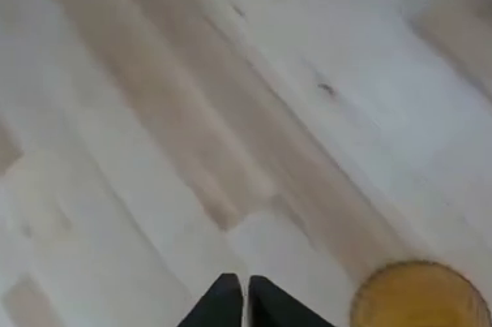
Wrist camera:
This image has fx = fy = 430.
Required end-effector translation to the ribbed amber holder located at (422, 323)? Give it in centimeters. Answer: Right: 8.7 cm; down: 5.5 cm; forward: 6.7 cm.
